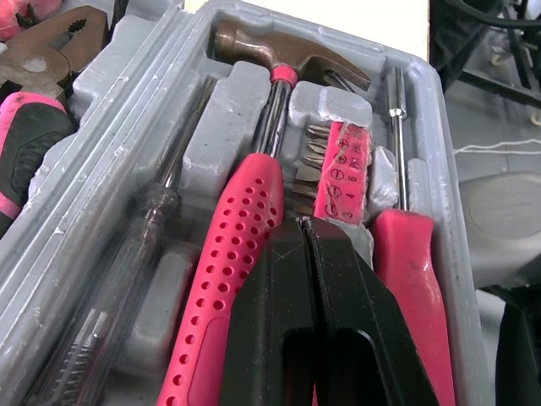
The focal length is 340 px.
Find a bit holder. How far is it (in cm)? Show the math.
Location: (342, 161)
Edges: (321, 168), (366, 176)
Span in the image = √((366 − 321)² + (176 − 168)²) = 46 px
True span ≈ 1.7 cm
Distance = focal length × true span / span in the image = 340 × 1.7 / 46 = 12.6 cm
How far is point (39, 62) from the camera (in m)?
0.114
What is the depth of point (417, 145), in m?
0.140
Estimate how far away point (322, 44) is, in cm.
15.8
